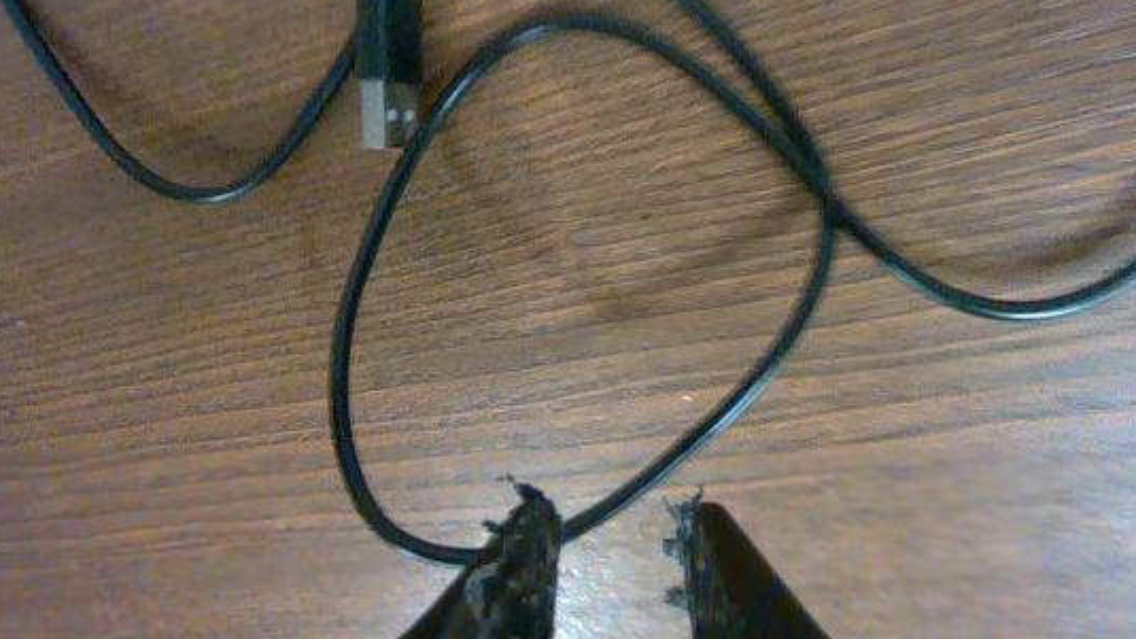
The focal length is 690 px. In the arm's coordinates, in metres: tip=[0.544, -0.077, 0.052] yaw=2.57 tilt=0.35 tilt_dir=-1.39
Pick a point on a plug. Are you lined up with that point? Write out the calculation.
Plug: pixel (387, 5)
Where the gripper would land: (693, 400)
Error right in the image ≈ -0.059 m
Error up in the image ≈ 0.079 m
Image right, in the arm's axes = (cos(yaw), sin(yaw)) = (cos(2.57), sin(2.57)) = (-0.841, 0.541)
Image up, in the arm's axes = (-sin(yaw), cos(yaw)) = (-0.541, -0.841)
Move = error right * image right + error up * image up = -0.059 * (-0.841, 0.541) + 0.079 * (-0.541, -0.841) = (0.007, -0.098) m
Target = tip + move = (0.544, -0.077) + (0.007, -0.098) = (0.551, -0.175) m
Length of the move = sqrt(0.007^2 + (-0.098)^2) = 0.098 m
Lined up (within 0.02 m)? 0.098 >= 0.02, so no
